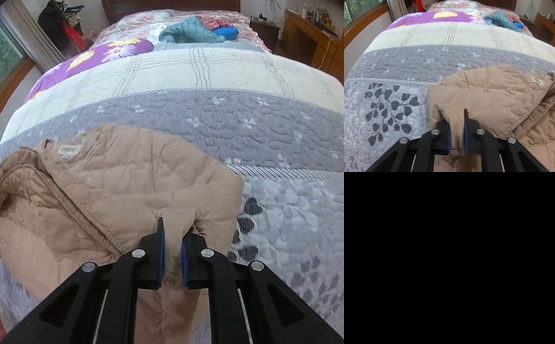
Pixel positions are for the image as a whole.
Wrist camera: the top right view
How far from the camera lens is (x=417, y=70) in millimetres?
257

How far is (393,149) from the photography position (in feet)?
0.182

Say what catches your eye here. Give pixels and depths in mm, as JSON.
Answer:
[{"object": "bed", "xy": [390, 111], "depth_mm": 200}, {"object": "beige quilted jacket", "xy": [498, 98], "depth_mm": 157}]

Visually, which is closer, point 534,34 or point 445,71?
point 445,71

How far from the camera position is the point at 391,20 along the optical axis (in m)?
1.246

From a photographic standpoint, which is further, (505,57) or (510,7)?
(510,7)

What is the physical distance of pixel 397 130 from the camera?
0.583 ft

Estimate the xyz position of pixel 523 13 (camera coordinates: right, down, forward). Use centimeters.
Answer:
(174.0, -179.8, 149.1)

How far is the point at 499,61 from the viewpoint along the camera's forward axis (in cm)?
25.3

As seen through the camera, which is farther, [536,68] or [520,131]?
[536,68]

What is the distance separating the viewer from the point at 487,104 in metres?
0.150

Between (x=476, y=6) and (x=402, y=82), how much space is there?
2.058m

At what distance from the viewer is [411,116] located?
7.63 inches

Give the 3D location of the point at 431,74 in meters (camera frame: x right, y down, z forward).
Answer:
(-0.044, -0.028, 0.246)

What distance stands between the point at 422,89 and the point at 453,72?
0.274 feet

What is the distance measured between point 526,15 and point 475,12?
62.29 inches

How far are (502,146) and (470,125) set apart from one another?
3.6 centimetres

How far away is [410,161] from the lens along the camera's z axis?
58 millimetres
